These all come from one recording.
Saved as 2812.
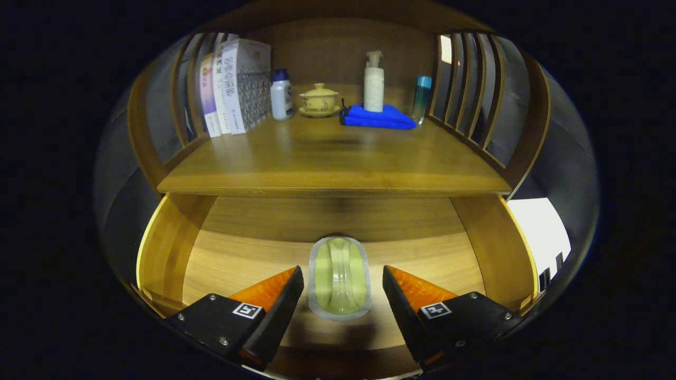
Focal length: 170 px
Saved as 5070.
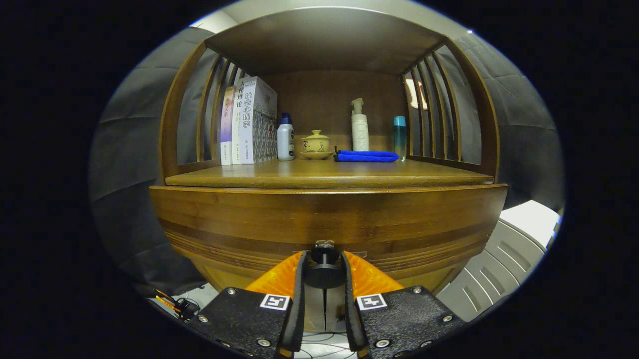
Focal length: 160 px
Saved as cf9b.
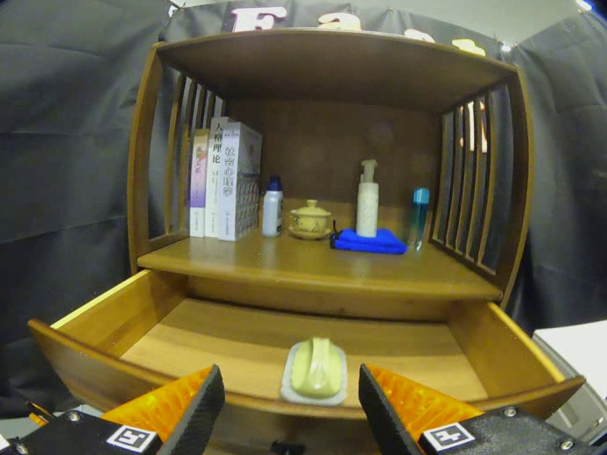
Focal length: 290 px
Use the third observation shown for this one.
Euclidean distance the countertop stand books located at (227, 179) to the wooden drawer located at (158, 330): 32 centimetres
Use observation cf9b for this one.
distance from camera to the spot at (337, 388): 25 centimetres
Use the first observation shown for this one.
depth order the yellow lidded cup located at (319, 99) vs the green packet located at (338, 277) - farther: The yellow lidded cup
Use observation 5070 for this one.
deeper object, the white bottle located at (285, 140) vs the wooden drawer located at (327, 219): The white bottle
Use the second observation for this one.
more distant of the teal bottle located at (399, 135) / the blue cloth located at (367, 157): The teal bottle
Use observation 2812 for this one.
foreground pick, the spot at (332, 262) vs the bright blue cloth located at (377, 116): The spot at (332, 262)
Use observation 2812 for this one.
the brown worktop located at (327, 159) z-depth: 19 centimetres
